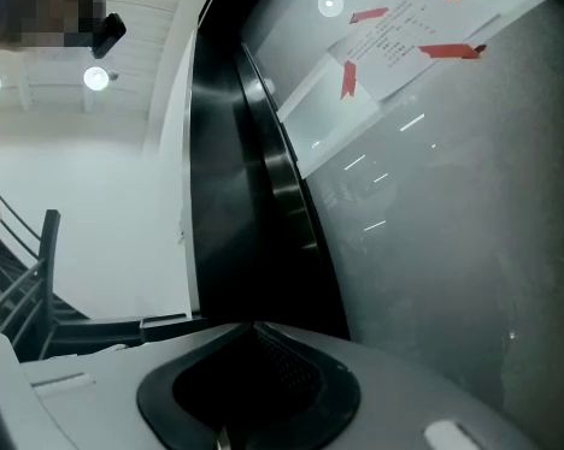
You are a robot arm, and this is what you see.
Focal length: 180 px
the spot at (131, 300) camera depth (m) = 2.30
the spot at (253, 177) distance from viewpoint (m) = 0.45
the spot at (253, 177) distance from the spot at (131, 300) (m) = 3.35
